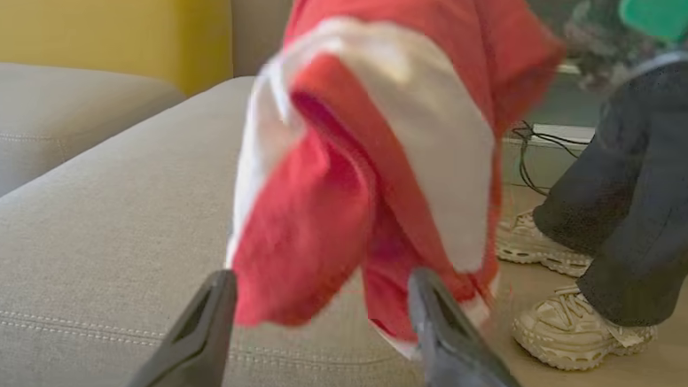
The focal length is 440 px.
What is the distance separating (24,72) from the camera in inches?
40.70

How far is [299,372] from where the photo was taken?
331mm

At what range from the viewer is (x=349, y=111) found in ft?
0.391

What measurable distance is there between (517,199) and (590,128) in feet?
1.325

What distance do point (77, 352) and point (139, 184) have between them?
0.227 m

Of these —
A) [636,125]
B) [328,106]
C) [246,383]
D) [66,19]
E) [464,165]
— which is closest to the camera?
[328,106]

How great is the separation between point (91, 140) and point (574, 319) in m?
0.958

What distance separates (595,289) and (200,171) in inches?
27.49

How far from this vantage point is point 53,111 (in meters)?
0.812

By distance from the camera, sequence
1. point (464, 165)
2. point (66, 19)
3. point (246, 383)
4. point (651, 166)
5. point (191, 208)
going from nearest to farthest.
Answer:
point (464, 165), point (246, 383), point (191, 208), point (651, 166), point (66, 19)

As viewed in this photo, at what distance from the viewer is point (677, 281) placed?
27.63 inches

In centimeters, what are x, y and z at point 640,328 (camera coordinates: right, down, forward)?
(54.5, 24.8, 77.7)

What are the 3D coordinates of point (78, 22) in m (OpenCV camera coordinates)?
(-0.699, -0.450, 1.143)

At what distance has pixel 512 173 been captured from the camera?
1.475 m

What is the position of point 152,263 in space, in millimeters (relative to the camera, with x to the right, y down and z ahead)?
(-175, 64, 385)

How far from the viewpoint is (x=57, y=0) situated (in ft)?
3.718

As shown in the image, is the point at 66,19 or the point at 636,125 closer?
the point at 636,125

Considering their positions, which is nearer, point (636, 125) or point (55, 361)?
point (55, 361)

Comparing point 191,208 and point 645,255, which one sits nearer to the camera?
point 191,208

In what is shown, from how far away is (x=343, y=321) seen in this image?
1.151 feet

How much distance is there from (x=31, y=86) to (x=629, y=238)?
122.2cm

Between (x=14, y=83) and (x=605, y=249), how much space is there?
49.46 inches

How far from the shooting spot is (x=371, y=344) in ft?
1.130
